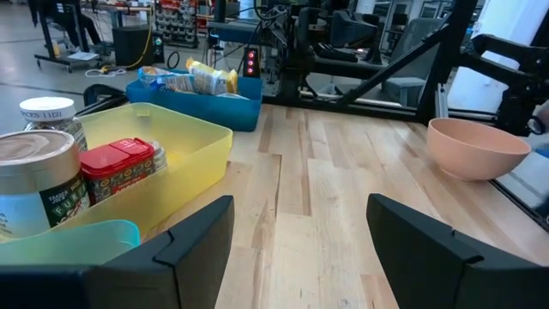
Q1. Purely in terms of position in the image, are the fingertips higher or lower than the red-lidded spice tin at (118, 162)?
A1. lower

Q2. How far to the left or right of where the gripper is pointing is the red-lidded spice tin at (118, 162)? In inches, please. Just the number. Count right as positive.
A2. -6.0

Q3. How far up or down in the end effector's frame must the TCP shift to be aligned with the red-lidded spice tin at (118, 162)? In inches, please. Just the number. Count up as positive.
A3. -1.4

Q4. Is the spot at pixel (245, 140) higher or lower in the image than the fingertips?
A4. higher

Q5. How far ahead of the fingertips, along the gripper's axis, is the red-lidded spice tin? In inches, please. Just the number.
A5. 5.3

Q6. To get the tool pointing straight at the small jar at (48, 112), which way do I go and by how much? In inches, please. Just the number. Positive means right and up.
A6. (-9.5, +0.1)

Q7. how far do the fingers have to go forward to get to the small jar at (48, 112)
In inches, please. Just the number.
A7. 7.0

